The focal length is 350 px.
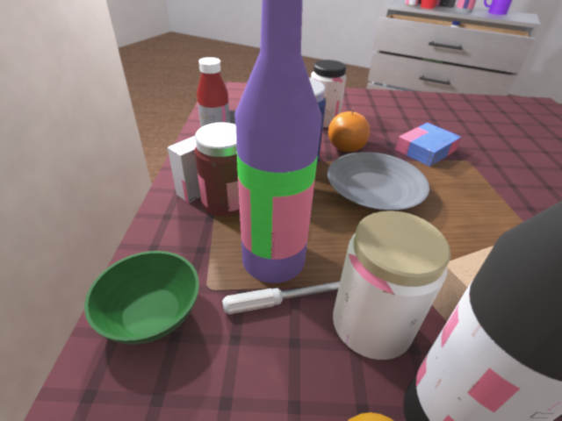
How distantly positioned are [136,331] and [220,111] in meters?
0.344

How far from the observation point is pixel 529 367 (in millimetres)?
176

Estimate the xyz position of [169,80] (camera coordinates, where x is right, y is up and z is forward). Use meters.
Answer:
(-0.849, 0.989, 2.654)

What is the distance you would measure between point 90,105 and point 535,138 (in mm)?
910

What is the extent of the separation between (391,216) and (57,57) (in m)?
0.650

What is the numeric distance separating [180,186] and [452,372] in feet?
1.287

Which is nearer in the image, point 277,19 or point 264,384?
point 277,19

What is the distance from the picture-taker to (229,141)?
41.8 centimetres

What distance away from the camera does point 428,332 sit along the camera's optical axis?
0.357 meters

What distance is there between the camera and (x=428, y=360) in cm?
25.9

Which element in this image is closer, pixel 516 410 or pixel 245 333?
pixel 516 410

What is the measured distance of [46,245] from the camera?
62.1cm

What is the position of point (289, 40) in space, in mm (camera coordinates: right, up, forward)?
(6, 124, 255)

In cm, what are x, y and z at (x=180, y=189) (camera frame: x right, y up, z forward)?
(-14.2, 3.0, 49.6)

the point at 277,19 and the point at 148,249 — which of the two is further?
the point at 148,249

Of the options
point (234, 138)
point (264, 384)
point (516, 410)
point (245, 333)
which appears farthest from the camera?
point (234, 138)

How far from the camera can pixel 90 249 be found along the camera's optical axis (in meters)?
0.765

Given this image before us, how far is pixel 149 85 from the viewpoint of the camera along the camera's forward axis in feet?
8.402

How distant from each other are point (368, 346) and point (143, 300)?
23.2 cm

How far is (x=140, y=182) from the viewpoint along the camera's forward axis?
1.015 metres

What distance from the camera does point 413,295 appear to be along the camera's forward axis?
264mm

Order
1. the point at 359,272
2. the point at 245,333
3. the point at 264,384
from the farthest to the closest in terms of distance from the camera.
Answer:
1. the point at 245,333
2. the point at 264,384
3. the point at 359,272

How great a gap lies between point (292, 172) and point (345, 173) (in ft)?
0.893
